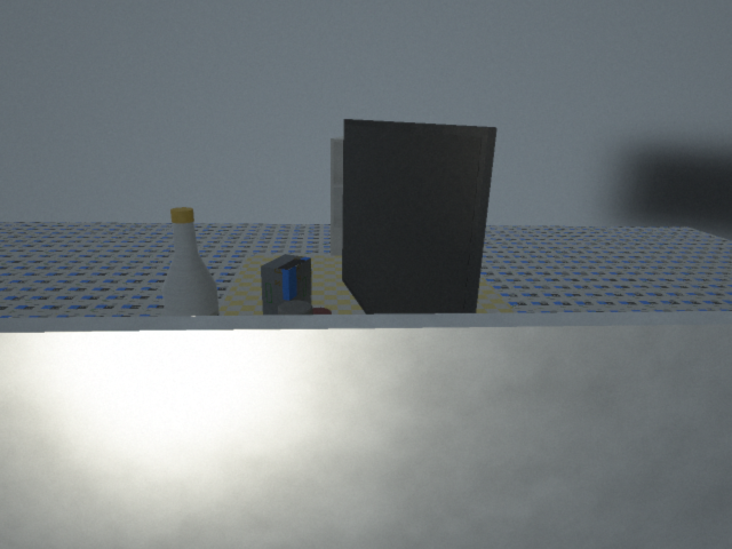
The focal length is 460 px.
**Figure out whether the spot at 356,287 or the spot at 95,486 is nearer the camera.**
spot at 95,486

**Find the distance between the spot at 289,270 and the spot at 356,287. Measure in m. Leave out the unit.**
0.127

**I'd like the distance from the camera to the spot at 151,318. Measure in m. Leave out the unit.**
0.268

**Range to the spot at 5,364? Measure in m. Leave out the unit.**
0.251

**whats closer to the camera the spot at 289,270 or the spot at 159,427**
spot at 159,427

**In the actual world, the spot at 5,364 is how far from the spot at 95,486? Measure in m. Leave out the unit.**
0.092

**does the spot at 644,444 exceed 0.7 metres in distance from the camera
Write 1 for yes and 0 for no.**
0

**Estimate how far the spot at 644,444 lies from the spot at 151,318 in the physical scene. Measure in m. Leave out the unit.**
0.324

